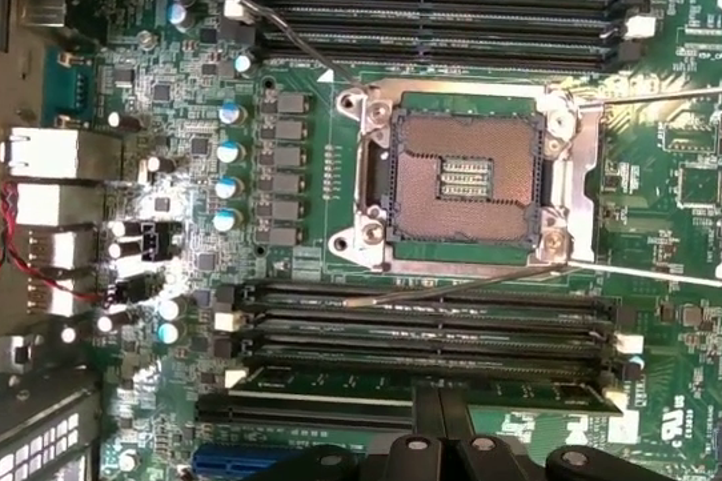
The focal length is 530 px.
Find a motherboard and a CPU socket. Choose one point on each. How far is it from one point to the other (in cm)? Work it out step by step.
Motherboard: at (721, 324), depth ≈ 20.4 cm
CPU socket: at (474, 177), depth ≈ 20.6 cm
Difference across the image ≈ 11.3 cm
Depth difference = 20.6 − 20.4 = 0.2 cm
Straight-line distance = √(difference across the image² + depth difference²) = √(11.3² + 0.2²) = 11.3 cm
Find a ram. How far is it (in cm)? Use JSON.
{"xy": [521, 392], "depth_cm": 19.1}
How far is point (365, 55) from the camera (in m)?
0.203
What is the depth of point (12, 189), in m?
0.182
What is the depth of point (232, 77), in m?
0.207
